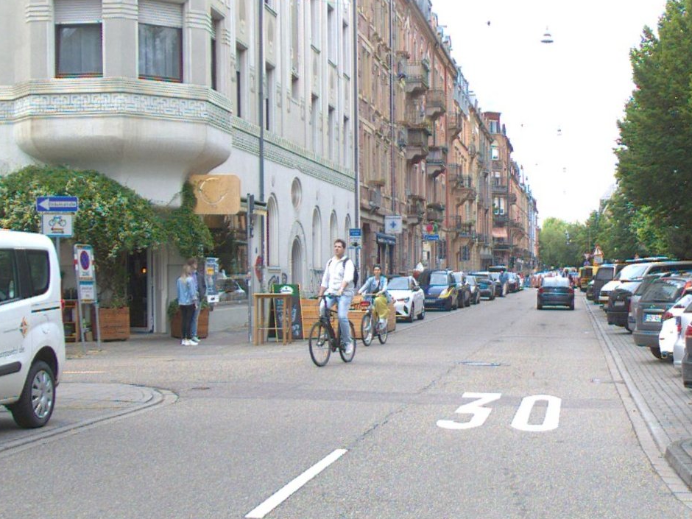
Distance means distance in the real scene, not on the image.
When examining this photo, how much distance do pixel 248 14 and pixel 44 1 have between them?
27.1 ft

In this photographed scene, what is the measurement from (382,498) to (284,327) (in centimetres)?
1737

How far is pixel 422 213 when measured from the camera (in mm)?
66430

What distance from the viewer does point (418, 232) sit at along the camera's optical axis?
228ft

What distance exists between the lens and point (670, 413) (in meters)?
13.2

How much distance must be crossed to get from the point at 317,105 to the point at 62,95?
1745 cm

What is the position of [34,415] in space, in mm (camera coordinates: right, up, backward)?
(-3006, -1442, -11866)

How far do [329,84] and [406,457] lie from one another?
35490mm

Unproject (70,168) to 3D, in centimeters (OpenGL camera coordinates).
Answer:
(-602, 190, -2688)

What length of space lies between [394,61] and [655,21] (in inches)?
736

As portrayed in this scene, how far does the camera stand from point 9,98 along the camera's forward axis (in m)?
27.4

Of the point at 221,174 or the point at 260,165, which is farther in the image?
the point at 260,165

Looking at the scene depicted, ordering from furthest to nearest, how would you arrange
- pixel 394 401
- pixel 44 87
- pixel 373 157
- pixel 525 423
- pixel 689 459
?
pixel 373 157 > pixel 44 87 > pixel 394 401 > pixel 525 423 > pixel 689 459

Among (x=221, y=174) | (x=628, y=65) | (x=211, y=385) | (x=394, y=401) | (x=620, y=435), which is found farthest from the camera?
(x=628, y=65)

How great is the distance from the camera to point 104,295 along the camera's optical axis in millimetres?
27147

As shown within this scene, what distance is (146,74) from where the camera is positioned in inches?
1068

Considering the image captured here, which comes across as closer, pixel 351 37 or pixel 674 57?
pixel 674 57

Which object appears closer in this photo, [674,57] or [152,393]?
[152,393]

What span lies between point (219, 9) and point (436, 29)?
5310 centimetres

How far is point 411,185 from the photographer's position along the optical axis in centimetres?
6697

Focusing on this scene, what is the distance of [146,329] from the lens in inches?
1126

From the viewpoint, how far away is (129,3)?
26267 millimetres

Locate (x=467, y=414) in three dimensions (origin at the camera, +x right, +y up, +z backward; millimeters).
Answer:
(1379, -1675, -13445)
